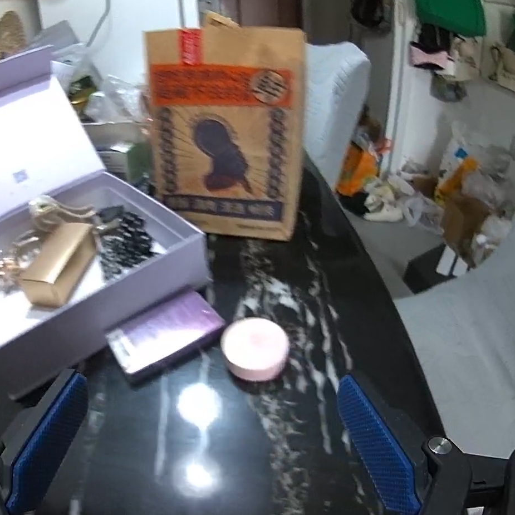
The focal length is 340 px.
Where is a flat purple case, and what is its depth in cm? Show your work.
Position in the image: (167, 335)
Opposite edges: (116, 360), (214, 309)
Size in pixels = sqrt((214 - 116)^2 + (360 - 309)^2) = 110 px
True size: about 9.3 cm
Depth = focal length * true size / size in pixels = 340 * 9.3 / 110 = 28.7 cm
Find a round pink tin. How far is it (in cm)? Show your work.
Position in the image: (255, 347)
Opposite edges: (221, 350), (289, 350)
Size in pixels = 289 - 221 = 68 px
True size: about 5.2 cm
Depth = focal length * true size / size in pixels = 340 * 5.2 / 68 = 26.0 cm
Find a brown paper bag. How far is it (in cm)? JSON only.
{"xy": [229, 130], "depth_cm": 31.9}
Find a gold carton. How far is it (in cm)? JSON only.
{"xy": [55, 265], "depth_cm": 31.7}
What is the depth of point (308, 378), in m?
0.253
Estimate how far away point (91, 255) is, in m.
0.373
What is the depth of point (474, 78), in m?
1.336
